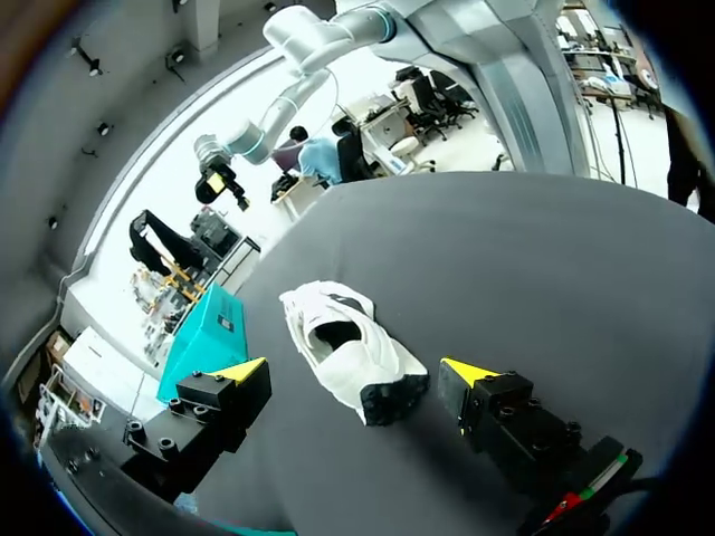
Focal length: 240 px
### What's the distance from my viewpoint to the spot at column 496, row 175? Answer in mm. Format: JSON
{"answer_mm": 372}

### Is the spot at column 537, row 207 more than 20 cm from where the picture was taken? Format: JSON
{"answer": true}

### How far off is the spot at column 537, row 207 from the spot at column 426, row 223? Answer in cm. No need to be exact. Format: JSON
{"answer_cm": 21}

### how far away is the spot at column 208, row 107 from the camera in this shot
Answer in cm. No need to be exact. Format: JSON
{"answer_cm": 214}

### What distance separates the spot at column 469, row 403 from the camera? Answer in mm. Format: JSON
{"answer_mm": 70}

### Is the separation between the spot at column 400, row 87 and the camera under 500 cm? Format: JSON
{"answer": true}

